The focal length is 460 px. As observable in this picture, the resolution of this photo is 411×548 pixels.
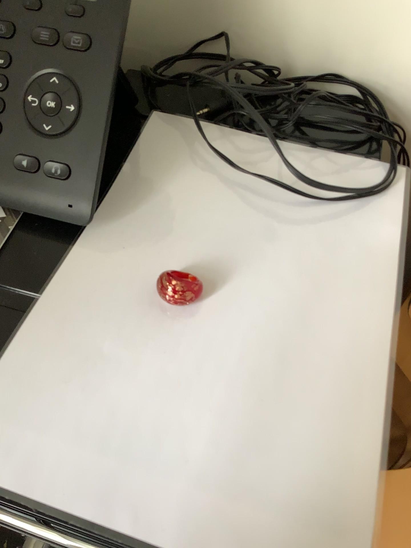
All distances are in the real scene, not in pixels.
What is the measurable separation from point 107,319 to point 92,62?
162 millimetres

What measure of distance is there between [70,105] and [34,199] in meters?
0.07

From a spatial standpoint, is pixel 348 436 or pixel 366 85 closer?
pixel 348 436

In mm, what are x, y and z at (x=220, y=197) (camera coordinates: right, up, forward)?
(12, 53, 339)

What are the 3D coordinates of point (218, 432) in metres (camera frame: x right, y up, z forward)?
(0.01, -0.09, 0.24)

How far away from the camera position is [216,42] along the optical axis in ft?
1.44

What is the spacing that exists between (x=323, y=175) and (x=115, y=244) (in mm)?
166

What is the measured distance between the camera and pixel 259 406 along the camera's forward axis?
245mm

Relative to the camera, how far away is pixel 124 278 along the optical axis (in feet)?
0.97

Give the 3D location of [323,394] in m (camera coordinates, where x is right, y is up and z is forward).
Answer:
(0.06, -0.07, 0.25)

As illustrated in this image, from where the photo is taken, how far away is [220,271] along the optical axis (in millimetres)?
299

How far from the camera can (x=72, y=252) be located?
0.31 metres

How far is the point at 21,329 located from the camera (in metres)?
0.28

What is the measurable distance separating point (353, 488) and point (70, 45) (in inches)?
11.9

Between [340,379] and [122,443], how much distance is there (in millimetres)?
123

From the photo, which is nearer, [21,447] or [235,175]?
[21,447]

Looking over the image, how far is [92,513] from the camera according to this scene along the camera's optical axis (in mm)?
219

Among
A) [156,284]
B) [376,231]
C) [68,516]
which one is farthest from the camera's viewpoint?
[376,231]

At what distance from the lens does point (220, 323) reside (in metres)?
0.27

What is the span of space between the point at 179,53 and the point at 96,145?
219 millimetres

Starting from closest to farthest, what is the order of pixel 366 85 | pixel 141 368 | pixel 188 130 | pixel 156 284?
pixel 141 368, pixel 156 284, pixel 188 130, pixel 366 85

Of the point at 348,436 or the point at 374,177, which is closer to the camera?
the point at 348,436

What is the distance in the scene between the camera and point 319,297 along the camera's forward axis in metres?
0.28
